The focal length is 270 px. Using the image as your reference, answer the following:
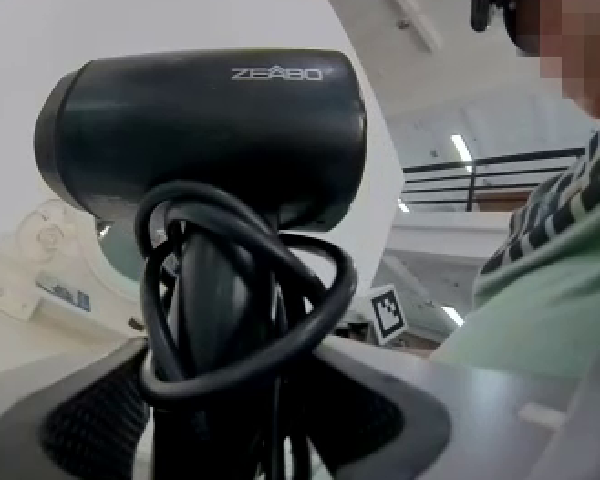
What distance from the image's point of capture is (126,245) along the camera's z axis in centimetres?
66.0

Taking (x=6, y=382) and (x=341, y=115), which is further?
(x=341, y=115)

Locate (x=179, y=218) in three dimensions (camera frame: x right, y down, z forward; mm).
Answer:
(-44, -8, 95)

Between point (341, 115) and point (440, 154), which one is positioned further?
point (440, 154)

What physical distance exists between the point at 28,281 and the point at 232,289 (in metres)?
0.638

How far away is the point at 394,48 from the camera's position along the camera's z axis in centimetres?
430.3

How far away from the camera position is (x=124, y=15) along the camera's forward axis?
561mm

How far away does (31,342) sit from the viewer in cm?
38.1

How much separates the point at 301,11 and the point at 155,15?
2.288 feet

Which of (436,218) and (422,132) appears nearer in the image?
(436,218)

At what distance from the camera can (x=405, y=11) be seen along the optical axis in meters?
3.668

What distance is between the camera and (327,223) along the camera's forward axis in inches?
4.70

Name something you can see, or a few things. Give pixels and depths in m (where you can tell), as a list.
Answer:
- black cord (236,285)
- hair dryer (203,134): 0.092 m

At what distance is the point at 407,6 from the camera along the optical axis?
11.725ft

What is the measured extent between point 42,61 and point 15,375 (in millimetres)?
883

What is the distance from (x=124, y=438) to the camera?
73 millimetres

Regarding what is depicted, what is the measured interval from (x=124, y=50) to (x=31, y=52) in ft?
0.918

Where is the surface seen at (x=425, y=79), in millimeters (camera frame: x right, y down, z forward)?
(2341, -2669, 4410)
